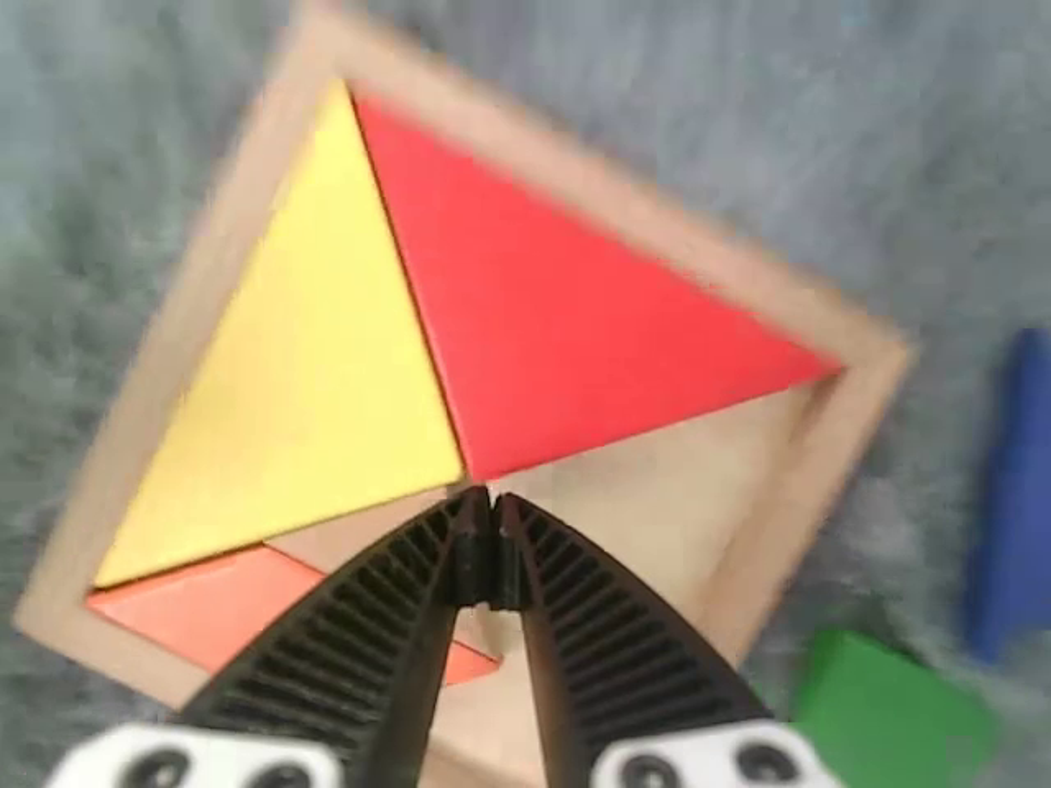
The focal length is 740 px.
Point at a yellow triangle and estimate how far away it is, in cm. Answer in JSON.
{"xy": [307, 419], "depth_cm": 13.5}
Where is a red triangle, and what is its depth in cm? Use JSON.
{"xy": [570, 345], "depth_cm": 13.4}
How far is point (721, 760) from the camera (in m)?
0.07
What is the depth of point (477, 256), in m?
0.13
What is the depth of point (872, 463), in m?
0.14
